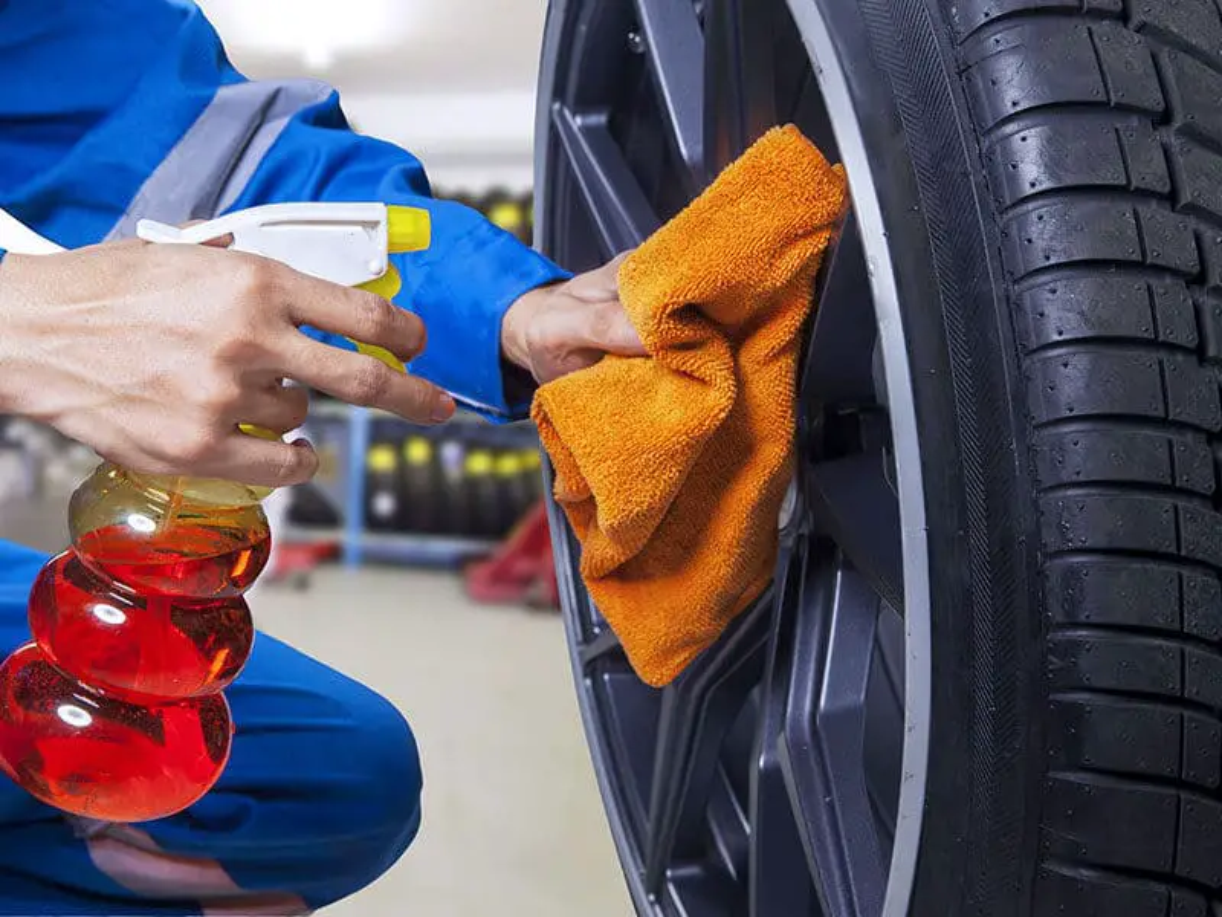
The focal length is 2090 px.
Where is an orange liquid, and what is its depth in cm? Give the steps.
Position in the image: (136, 635)
Edge pixels: (29, 609), (245, 661)
Size in the image = sqrt((245 - 29)^2 + (661 - 609)^2) = 222 px
Actual size ≈ 9.2 cm
Depth = focal length * actual size / size in the image = 2090 * 9.2 / 222 = 86.6 cm
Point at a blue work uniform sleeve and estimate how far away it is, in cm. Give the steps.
Position in the image: (433, 274)
Edge pixels: (295, 115), (524, 408)
Size in the image = sqrt((524 - 295)^2 + (408 - 115)^2) = 372 px
Actual size ≈ 16.4 cm
Depth = focal length * actual size / size in the image = 2090 * 16.4 / 372 = 92.1 cm
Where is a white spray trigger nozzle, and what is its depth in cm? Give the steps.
Position in the image: (298, 237)
Edge pixels: (136, 225), (387, 243)
Size in the image = sqrt((387 - 136)^2 + (243 - 225)^2) = 252 px
Actual size ≈ 9.1 cm
Depth = focal length * actual size / size in the image = 2090 * 9.1 / 252 = 75.5 cm
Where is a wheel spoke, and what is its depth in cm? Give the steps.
Position in the image: (700, 738)
Edge pixels: (648, 885), (764, 598)
Size in the image = sqrt((764 - 648)^2 + (885 - 598)^2) = 310 px
Actual size ≈ 14.6 cm
Depth = focal length * actual size / size in the image = 2090 * 14.6 / 310 = 98.4 cm
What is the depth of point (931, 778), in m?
0.70
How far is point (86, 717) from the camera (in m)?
0.88
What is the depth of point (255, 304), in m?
0.72
